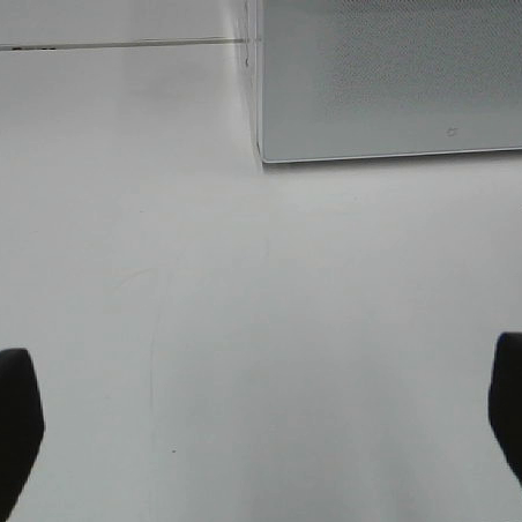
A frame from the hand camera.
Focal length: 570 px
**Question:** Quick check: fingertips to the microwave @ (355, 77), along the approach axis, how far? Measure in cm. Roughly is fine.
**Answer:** 39 cm

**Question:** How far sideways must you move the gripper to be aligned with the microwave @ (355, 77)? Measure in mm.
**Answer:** 78 mm to the right

